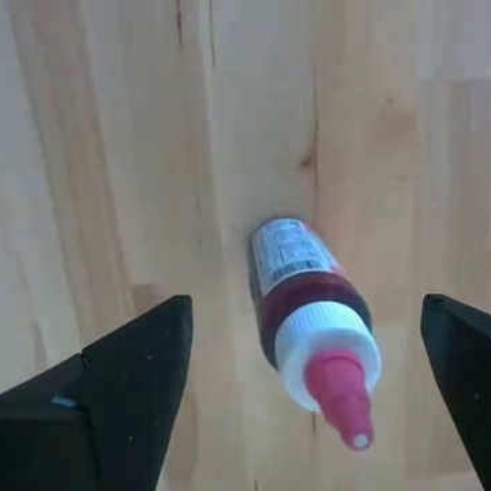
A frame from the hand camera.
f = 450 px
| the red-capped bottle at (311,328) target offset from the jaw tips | 0.2 cm left, 0.5 cm down, 0.5 cm forward |
